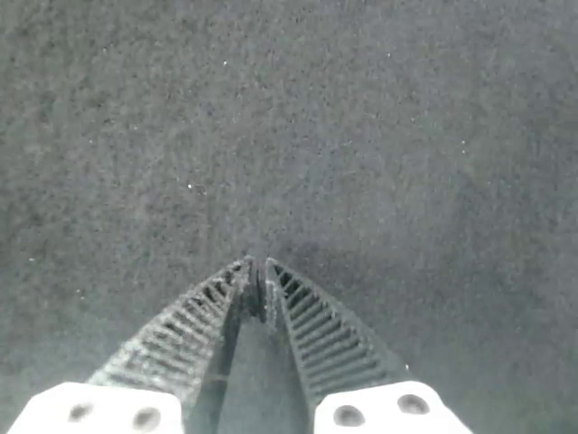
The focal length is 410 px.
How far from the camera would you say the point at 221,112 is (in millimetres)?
147

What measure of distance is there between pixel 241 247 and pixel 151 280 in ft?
0.11

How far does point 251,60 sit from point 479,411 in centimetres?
15.0

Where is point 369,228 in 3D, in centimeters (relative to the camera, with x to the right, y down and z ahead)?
(3.1, 0.6, 14.7)

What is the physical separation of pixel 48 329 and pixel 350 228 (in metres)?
0.11

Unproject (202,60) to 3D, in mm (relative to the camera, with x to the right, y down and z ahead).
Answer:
(-29, -54, 148)

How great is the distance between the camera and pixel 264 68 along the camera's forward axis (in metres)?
0.15

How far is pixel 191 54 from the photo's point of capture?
14.8cm

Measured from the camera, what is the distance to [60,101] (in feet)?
0.47

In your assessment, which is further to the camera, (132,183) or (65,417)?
(132,183)

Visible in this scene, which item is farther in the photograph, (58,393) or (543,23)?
(543,23)

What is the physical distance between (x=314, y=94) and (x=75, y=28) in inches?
3.50

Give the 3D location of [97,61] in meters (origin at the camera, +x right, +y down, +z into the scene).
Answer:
(-0.066, -0.053, 0.147)

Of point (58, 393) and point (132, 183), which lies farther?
point (132, 183)

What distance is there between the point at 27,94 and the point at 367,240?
0.13 m

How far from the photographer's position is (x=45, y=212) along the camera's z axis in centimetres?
14.1

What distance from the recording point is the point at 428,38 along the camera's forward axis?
152 millimetres

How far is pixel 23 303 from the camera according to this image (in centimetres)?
13.9

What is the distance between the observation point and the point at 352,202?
147 mm

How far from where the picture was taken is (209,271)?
14.2 centimetres

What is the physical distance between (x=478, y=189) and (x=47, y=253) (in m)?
0.15
